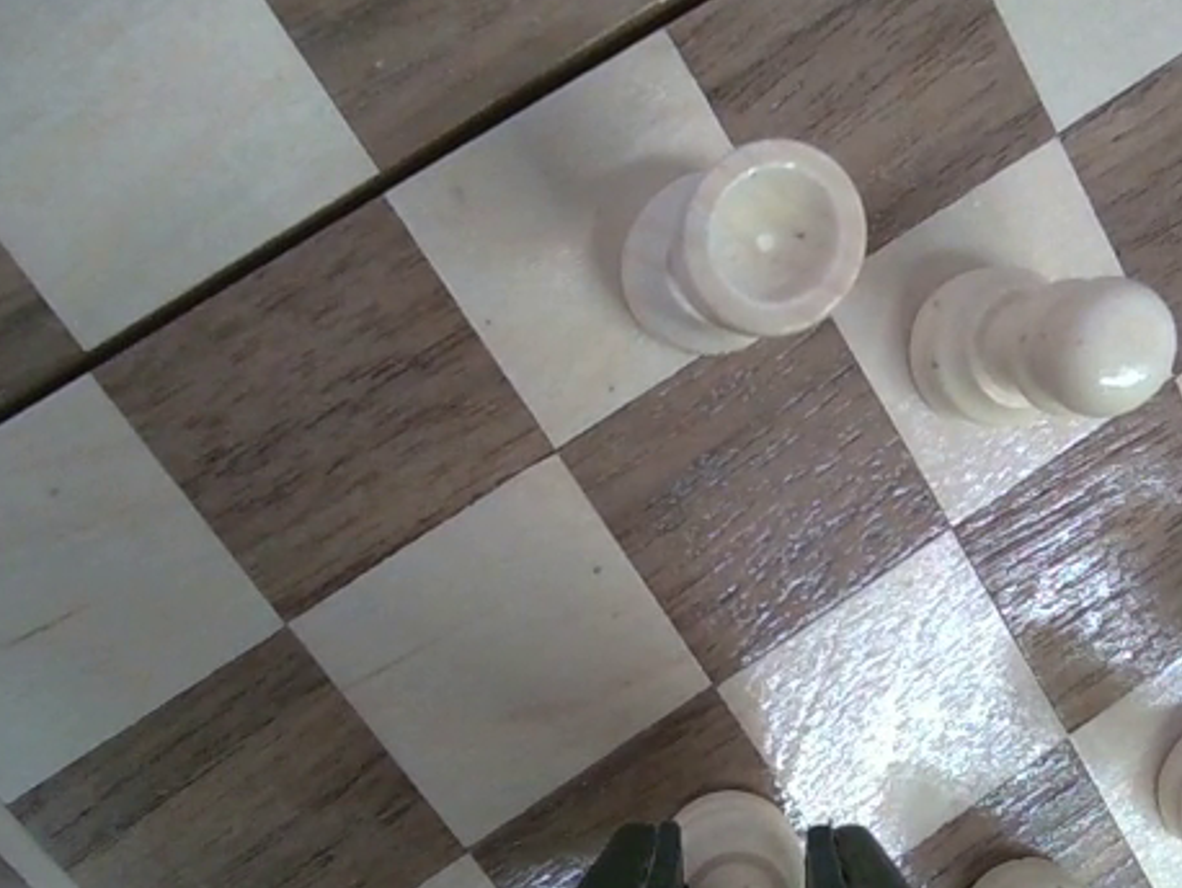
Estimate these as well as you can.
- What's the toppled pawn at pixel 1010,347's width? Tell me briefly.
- I'd put it at 12 mm.
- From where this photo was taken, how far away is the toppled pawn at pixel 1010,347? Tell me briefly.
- It's roughly 89 mm from the lens.
